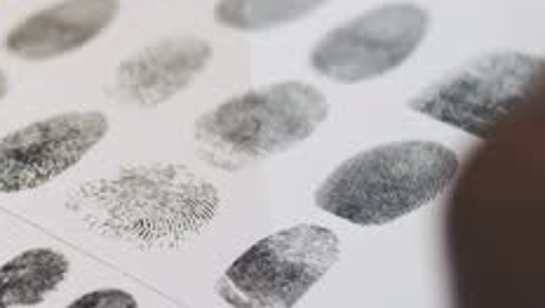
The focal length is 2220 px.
- depth at the black fingerprint @ [146, 205]: 16 inches
- the surface at [297, 142] vs the surface at [475, 299] depth delta: 5 inches
- the surface at [362, 88] depth: 17 inches
- est. distance the surface at [182, 208] to the surface at [475, 299]: 4 inches
- the surface at [182, 208] depth (from camera): 16 inches
- Euclidean distance the black fingerprint @ [146, 205] to the surface at [362, 88]: 2 inches
